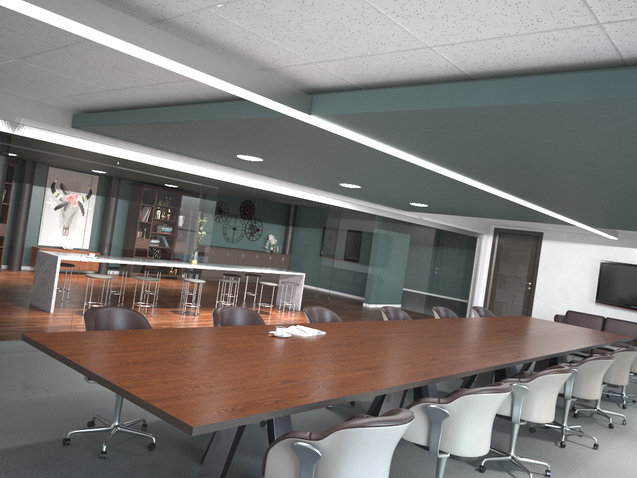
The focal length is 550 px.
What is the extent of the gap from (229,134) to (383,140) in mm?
1223

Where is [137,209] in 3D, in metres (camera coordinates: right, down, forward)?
(-1.85, -0.30, 5.64)

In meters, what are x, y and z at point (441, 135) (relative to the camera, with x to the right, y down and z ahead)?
(0.69, -0.58, 3.08)

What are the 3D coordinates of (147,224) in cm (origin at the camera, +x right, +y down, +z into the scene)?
(-178, -15, 575)

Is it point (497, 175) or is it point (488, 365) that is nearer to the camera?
point (488, 365)

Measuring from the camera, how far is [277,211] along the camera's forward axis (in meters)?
15.4

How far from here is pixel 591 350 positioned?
925 centimetres

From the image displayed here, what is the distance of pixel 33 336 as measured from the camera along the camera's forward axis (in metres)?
2.64

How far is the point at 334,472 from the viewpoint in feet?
6.48

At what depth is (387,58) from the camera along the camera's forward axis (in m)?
2.44

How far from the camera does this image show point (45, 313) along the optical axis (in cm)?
505

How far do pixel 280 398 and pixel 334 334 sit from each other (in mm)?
1723

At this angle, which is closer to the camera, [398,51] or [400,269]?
[398,51]

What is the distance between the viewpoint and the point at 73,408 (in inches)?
146

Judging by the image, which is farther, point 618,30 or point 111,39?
point 111,39

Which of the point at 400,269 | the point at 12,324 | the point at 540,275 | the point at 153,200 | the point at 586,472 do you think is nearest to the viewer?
the point at 586,472

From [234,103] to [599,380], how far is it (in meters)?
3.57

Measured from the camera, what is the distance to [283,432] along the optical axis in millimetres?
2838

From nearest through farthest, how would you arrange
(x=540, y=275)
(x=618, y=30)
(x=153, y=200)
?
1. (x=618, y=30)
2. (x=153, y=200)
3. (x=540, y=275)

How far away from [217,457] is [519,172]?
9.04ft

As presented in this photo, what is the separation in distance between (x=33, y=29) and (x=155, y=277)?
3477mm

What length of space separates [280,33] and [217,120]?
4.48ft

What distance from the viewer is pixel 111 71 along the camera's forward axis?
11.0ft
